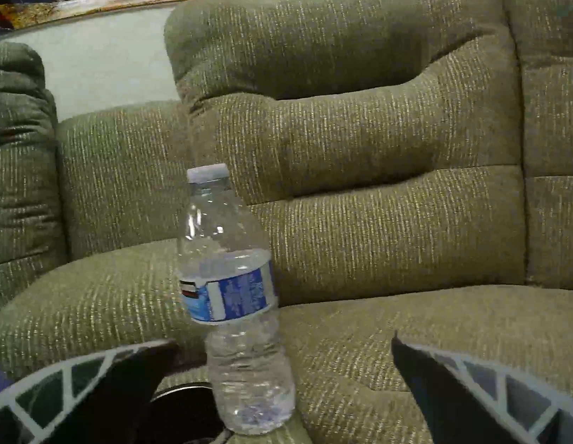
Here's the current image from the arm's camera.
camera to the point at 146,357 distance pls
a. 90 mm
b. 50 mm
a. 90 mm
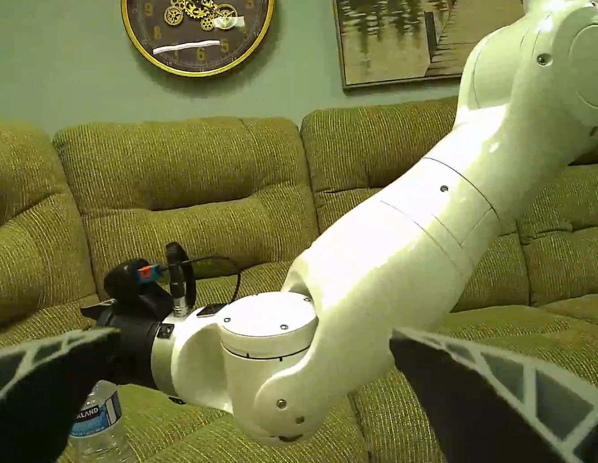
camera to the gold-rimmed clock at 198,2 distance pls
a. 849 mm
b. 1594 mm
b. 1594 mm
